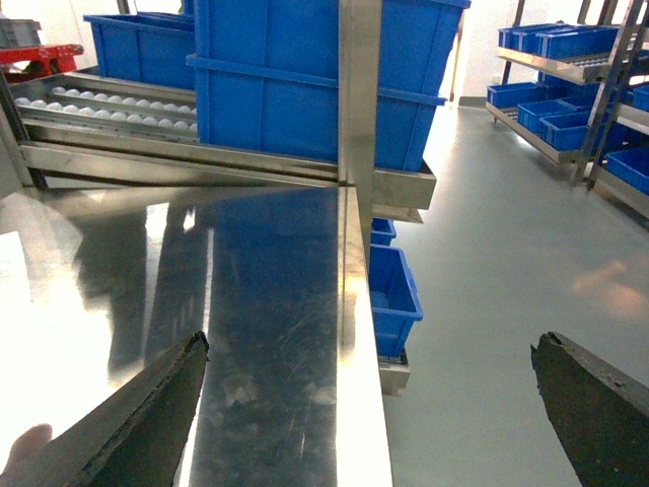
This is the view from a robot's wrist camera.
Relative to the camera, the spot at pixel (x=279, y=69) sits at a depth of 74cm.
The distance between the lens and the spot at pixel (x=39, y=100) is 99cm.
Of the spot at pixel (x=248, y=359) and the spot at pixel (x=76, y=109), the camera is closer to the spot at pixel (x=248, y=359).
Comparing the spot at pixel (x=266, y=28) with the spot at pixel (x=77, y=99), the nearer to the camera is the spot at pixel (x=266, y=28).
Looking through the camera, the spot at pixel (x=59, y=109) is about 94cm away.
